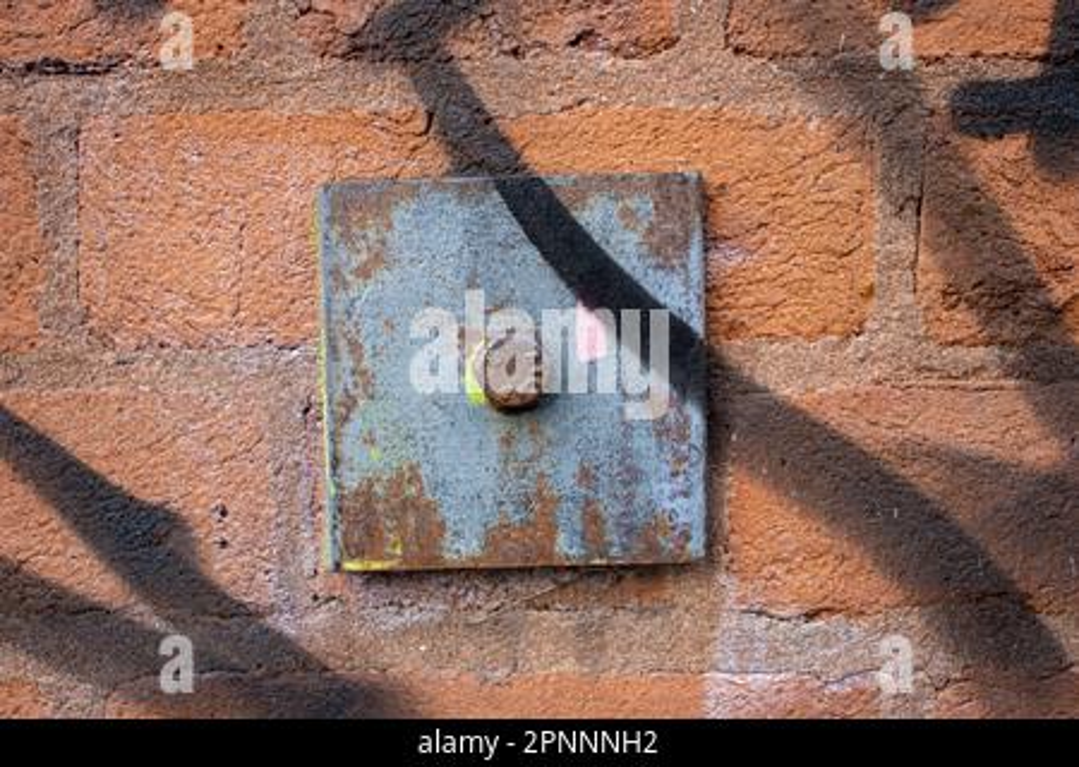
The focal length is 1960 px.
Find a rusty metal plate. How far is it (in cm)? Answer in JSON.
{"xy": [451, 427], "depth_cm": 53.2}
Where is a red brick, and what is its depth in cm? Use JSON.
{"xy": [260, 183], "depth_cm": 53.5}
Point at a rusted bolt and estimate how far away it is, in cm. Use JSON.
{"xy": [511, 372], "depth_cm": 52.3}
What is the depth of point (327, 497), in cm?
53.6
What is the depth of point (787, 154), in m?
0.53
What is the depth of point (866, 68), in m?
0.53
